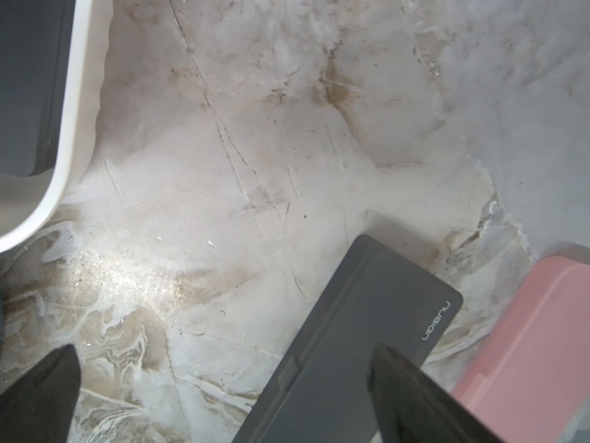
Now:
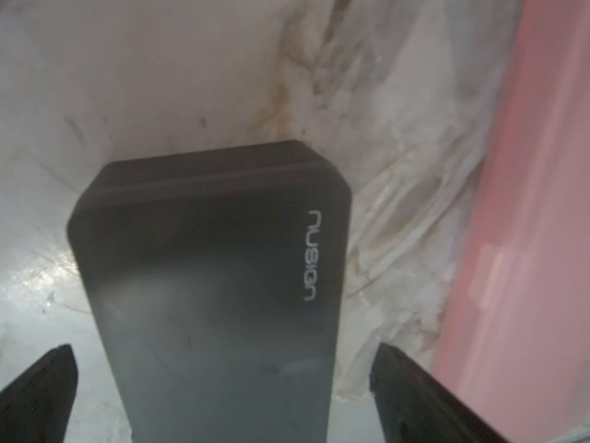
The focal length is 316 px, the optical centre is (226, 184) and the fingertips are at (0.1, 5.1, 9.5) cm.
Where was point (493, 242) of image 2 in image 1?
[483, 374]
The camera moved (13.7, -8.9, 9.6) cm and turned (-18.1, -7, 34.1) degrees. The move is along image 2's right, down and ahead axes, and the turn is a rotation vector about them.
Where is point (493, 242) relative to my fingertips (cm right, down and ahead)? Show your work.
Same point in image 1: (483, 374)
Lens distortion: small, but non-square pixels can throw off triangulation
Depth by eye: about 10.7 cm
Right of the camera: about 9.1 cm
Down from the camera: about 1.8 cm
From the fingertips = (right, down, depth) - fingertips = (9.1, 1.8, 10.7) - (0.1, 5.1, 9.5) = (9.0, -3.3, 1.2) cm
Between the fingers? no
